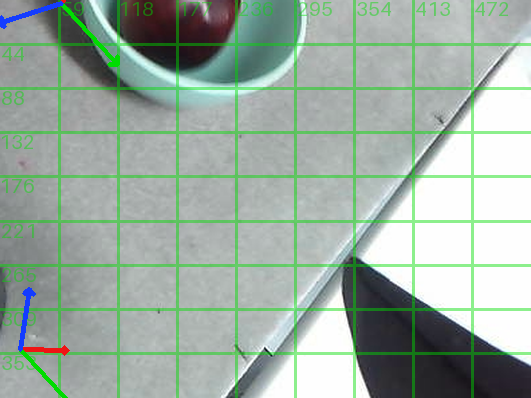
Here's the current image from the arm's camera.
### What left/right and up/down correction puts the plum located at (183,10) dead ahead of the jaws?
2 millimeters right / 21 millimeters up

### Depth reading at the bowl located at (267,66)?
Approx. 322 millimeters

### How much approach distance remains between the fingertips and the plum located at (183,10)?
Approx. 208 millimeters

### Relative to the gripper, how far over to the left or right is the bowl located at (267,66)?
47 millimeters right

